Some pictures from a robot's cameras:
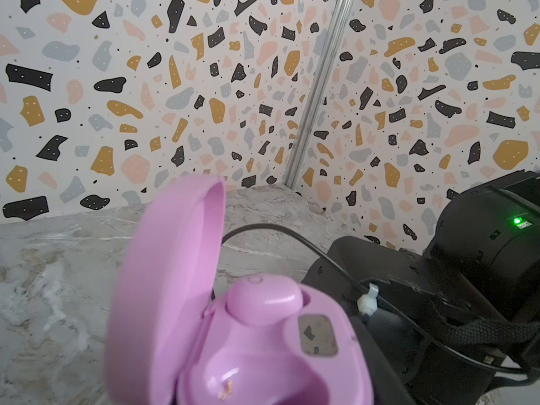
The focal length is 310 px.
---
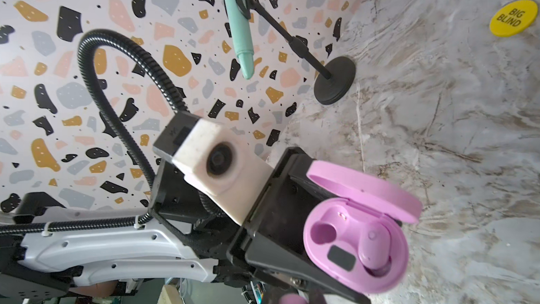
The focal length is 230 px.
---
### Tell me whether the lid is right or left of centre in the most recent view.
right

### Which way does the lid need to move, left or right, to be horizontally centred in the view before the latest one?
right

